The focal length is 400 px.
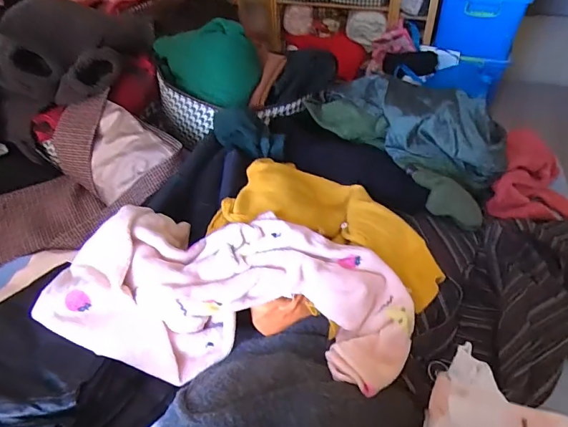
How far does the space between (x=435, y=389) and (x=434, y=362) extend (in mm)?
57

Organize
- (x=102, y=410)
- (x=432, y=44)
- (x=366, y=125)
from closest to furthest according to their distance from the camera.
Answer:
(x=102, y=410) → (x=366, y=125) → (x=432, y=44)

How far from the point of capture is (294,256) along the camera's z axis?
1.920 feet

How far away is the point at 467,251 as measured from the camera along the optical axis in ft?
2.225

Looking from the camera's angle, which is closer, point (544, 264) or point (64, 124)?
point (544, 264)

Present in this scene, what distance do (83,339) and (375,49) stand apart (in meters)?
1.841

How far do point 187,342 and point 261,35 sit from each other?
1.914 metres

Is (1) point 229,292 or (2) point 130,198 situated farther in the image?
(2) point 130,198

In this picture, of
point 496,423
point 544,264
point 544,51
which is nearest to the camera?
point 496,423

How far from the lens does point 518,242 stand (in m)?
0.673

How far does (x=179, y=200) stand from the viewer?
741mm

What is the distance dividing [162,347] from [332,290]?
0.825 ft

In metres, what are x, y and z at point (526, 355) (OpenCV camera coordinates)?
(0.335, 0.197, 0.558)

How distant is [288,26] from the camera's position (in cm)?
223.3

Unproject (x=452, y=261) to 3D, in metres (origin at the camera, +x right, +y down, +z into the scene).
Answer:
(0.275, 0.079, 0.658)

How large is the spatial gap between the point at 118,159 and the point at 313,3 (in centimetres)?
165.8

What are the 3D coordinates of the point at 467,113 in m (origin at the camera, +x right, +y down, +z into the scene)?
(0.344, -0.187, 0.756)

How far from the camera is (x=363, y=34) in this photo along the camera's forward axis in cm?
202.3

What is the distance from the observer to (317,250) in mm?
595

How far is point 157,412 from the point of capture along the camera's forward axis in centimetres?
53.9

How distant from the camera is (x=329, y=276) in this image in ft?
1.876

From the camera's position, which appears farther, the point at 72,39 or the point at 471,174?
the point at 72,39

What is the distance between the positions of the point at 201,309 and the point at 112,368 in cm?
15.0
